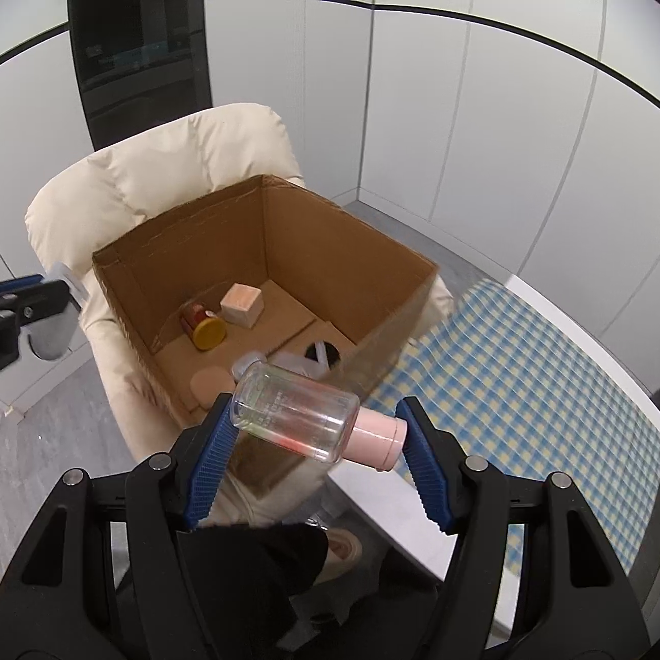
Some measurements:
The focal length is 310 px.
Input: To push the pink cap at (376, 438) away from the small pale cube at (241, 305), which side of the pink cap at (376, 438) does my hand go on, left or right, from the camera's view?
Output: left
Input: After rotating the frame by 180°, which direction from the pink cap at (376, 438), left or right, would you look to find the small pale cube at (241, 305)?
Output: right
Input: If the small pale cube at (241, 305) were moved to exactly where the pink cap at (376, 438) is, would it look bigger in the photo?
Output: yes
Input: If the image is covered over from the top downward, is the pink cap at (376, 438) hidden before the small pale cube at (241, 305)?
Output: no
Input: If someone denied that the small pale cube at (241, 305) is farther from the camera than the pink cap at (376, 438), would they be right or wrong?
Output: wrong
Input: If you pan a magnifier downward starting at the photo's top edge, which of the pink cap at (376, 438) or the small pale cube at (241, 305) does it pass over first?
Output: the small pale cube
